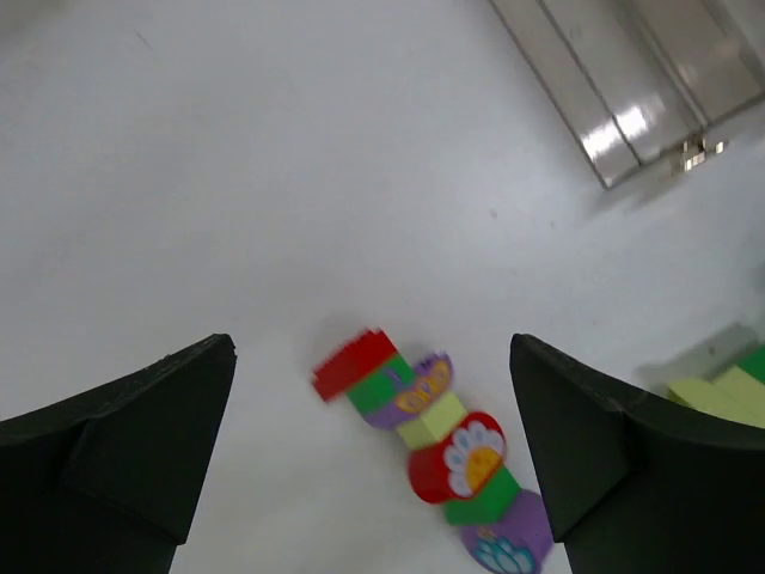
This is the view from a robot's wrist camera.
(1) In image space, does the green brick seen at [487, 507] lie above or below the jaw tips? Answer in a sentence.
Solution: The green brick seen at [487, 507] appears below the jaw tips in the photo.
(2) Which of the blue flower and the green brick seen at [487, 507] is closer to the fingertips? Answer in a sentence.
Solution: Of the green brick seen at [487, 507] and the blue flower, the manipulator's fingertips sit nearer to the green brick.
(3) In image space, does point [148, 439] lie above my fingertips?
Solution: No.
